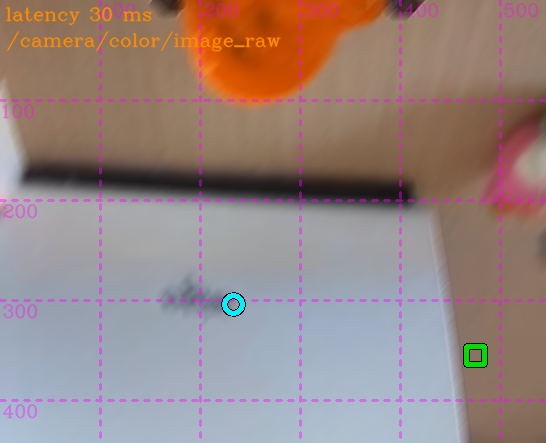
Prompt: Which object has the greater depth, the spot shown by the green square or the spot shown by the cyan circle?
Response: The spot shown by the green square.

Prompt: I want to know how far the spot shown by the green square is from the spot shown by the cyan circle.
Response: 27.6 centimeters.

